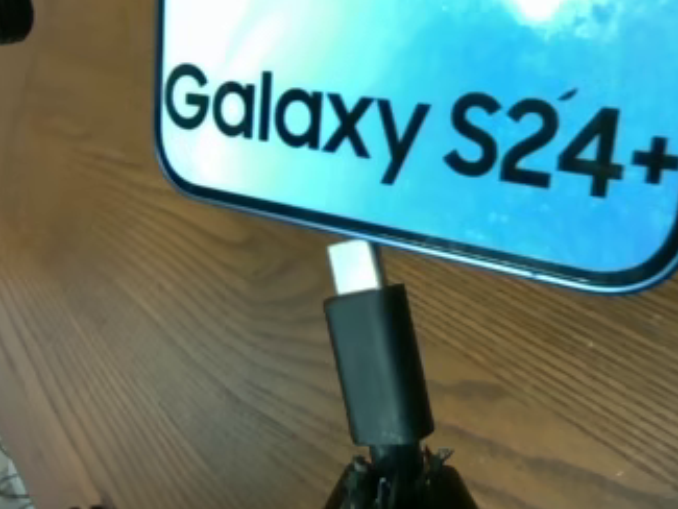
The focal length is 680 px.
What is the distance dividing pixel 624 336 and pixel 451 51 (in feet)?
0.546

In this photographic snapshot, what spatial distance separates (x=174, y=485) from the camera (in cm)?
39.0

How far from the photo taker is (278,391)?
337 mm

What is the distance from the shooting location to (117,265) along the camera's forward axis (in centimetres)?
49.4

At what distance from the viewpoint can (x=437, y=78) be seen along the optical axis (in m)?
0.074

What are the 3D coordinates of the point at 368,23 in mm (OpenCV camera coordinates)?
(4, -27, 78)

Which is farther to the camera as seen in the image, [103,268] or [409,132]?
[103,268]

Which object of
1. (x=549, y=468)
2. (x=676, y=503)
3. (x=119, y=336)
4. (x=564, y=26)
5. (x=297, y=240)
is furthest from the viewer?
(x=119, y=336)

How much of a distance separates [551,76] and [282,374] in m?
0.285

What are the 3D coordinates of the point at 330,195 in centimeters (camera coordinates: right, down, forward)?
(-0.1, -0.7, 8.5)

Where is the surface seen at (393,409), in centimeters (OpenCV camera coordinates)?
(0.7, 2.0, 8.6)

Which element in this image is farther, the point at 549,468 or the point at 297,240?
the point at 297,240

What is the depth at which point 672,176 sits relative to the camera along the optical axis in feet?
0.201

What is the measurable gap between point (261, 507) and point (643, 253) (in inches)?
11.85

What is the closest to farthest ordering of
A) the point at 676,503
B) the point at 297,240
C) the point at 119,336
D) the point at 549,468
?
the point at 676,503 → the point at 549,468 → the point at 297,240 → the point at 119,336

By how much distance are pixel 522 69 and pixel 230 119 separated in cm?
4.1

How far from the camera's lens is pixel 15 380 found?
0.599m

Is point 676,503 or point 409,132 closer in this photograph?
point 409,132

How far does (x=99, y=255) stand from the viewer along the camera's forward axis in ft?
1.698

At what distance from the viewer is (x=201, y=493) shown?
1.215 feet

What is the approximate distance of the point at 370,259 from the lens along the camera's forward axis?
8.8cm

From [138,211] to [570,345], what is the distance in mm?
343
